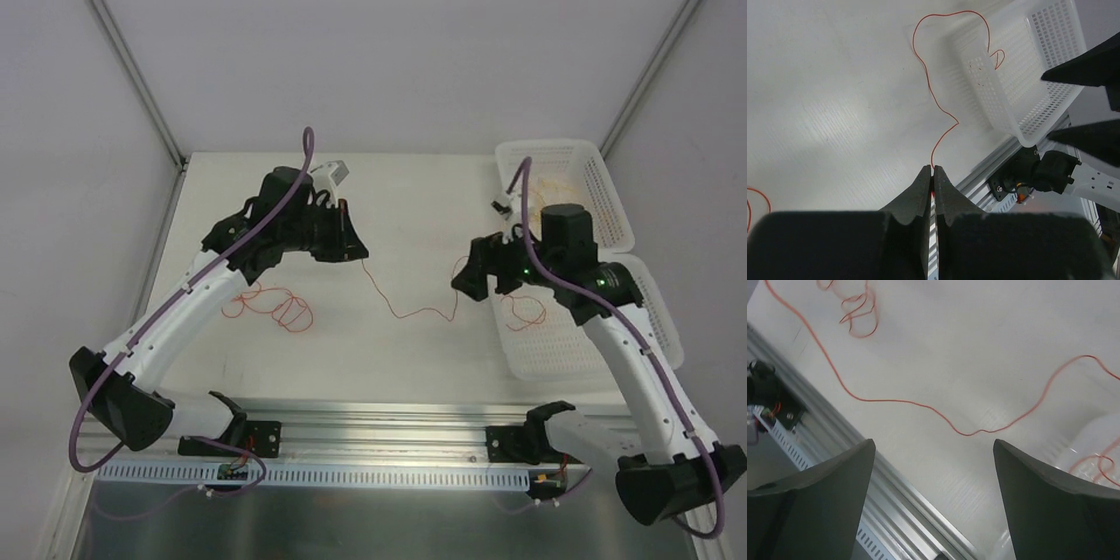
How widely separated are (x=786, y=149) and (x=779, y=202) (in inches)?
2.99

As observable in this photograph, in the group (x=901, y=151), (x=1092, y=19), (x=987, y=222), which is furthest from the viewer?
(x=1092, y=19)

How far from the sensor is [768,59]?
12.16 inches

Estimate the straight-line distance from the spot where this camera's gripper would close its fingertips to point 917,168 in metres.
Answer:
0.30

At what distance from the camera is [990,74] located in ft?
1.36

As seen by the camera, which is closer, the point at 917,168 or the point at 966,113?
the point at 917,168

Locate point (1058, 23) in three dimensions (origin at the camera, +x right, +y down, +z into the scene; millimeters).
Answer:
(312, -303, 571)

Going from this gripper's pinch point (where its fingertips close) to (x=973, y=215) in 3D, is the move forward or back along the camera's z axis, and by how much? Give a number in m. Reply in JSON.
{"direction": "back", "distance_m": 0.117}

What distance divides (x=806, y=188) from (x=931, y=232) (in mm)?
325

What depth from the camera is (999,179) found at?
0.56 meters

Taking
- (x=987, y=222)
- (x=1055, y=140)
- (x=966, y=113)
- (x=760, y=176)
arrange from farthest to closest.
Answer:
(x=966, y=113) > (x=760, y=176) > (x=1055, y=140) > (x=987, y=222)

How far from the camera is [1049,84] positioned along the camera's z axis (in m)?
0.64

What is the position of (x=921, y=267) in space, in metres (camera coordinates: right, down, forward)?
(-0.004, 0.037, 0.068)

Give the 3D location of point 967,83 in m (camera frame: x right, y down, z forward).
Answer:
(0.072, -0.132, 0.503)

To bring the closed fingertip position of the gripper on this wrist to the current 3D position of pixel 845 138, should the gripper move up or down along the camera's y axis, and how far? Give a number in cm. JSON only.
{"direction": "up", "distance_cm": 2.4}

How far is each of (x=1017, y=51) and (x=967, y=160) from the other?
31.8cm

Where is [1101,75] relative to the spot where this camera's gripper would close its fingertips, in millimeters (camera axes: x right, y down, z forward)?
(191, -95, 106)

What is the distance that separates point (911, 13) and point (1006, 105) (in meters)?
0.25

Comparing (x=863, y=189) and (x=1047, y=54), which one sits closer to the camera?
(x=863, y=189)

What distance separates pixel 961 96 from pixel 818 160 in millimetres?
304

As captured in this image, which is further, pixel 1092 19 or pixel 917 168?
pixel 1092 19

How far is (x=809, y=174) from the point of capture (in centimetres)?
34.1

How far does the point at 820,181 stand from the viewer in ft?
1.15

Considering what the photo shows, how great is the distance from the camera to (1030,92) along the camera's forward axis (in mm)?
623

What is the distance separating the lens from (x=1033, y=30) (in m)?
0.61

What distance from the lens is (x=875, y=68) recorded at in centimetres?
39.0

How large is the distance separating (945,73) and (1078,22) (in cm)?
37.2
